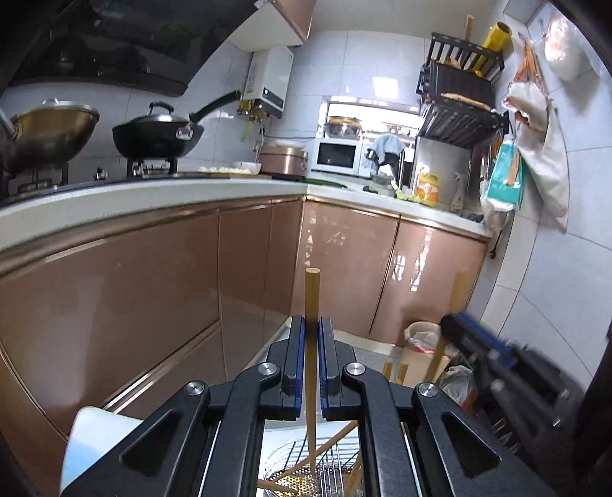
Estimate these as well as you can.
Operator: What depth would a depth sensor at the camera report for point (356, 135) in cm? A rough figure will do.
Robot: 141 centimetres
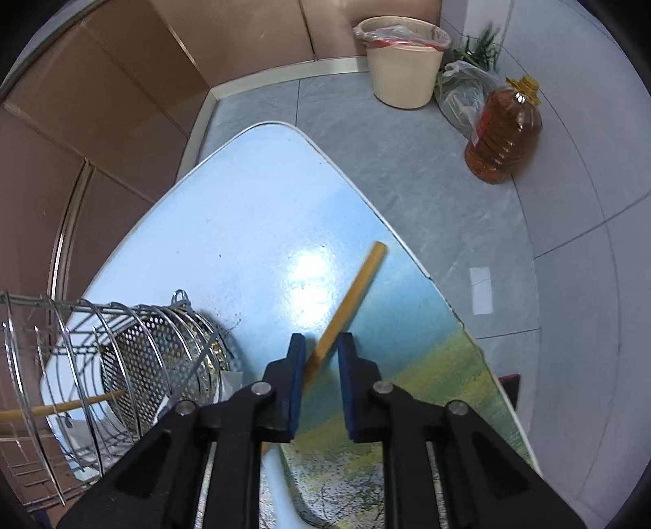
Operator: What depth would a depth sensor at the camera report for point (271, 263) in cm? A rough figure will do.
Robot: 15 centimetres
